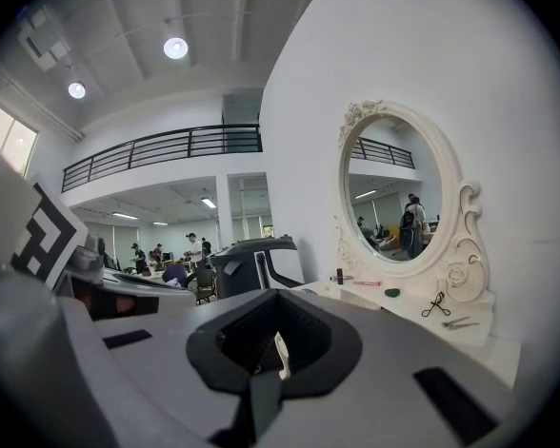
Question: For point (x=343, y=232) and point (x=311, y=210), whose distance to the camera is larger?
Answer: Point (x=311, y=210)

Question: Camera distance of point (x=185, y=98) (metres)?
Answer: Approximately 2.57 meters

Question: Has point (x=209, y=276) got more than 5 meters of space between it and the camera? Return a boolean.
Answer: False

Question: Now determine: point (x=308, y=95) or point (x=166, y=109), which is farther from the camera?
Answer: Point (x=166, y=109)

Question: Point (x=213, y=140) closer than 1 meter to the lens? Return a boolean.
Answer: False

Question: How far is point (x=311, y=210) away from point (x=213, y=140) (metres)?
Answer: Approximately 2.92 meters

